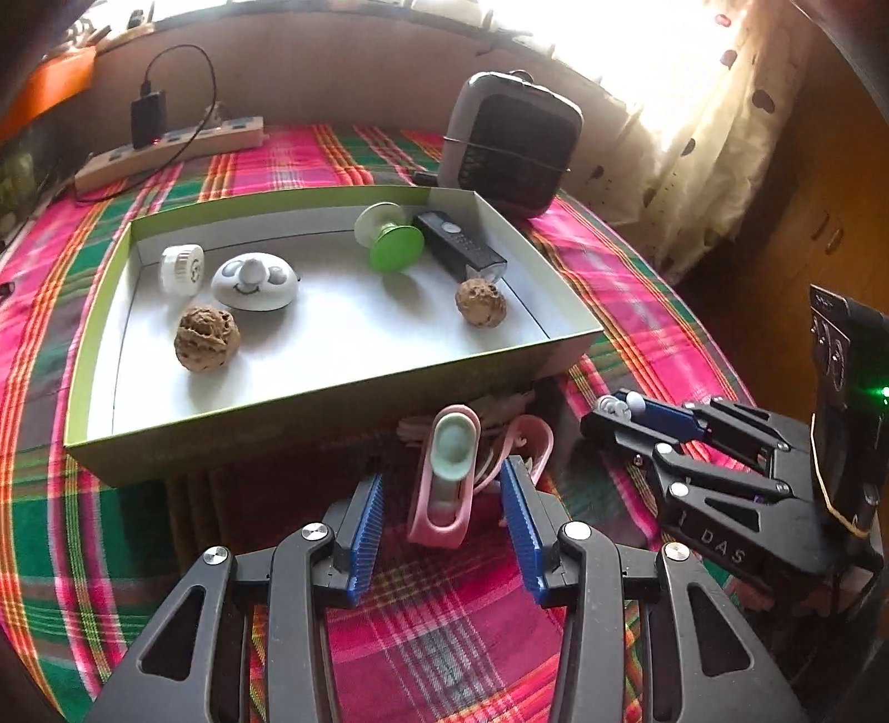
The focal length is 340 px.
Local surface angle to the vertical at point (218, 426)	1 degree
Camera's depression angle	47 degrees
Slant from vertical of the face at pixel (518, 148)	9 degrees
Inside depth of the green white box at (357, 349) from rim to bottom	0.04 meters
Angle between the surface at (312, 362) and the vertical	88 degrees
